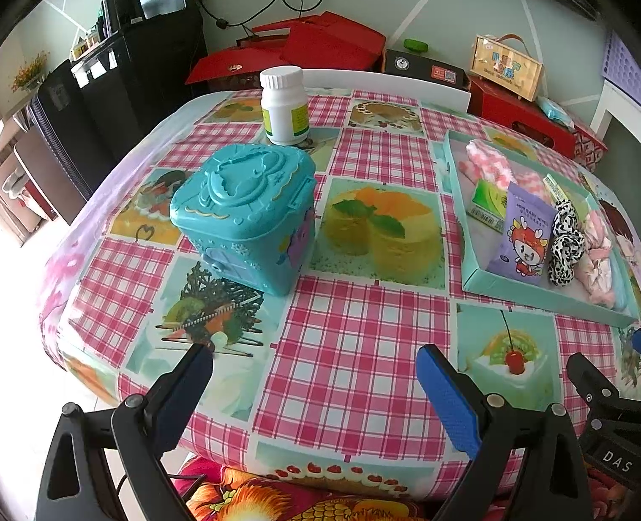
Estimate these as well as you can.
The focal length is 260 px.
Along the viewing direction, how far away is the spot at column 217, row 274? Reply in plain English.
In camera coordinates, the spot at column 217, row 274 has a depth of 196 mm.
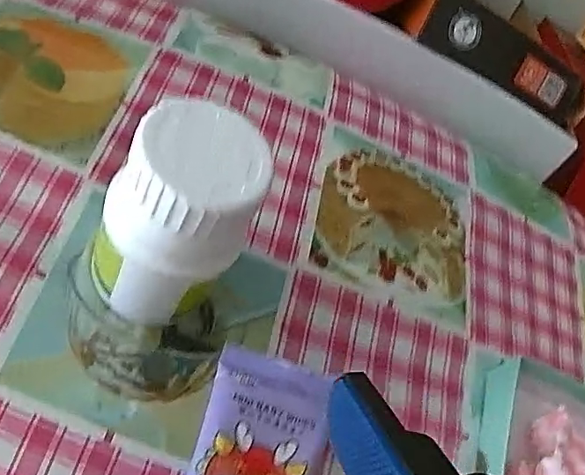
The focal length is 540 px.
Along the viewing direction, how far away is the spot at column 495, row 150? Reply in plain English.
In camera coordinates, the spot at column 495, row 150 has a depth of 479 mm.
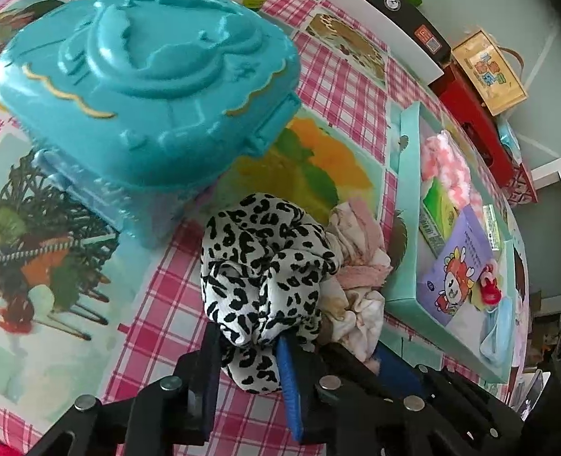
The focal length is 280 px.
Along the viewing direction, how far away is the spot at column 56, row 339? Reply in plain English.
In camera coordinates, the spot at column 56, row 339 has a depth of 83 mm.
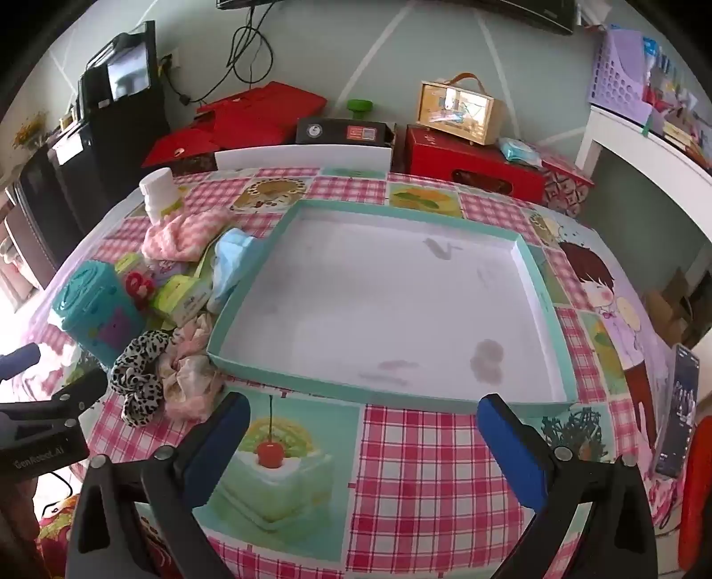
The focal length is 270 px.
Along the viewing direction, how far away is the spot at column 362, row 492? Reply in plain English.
In camera coordinates, the spot at column 362, row 492 has a depth of 149 mm.
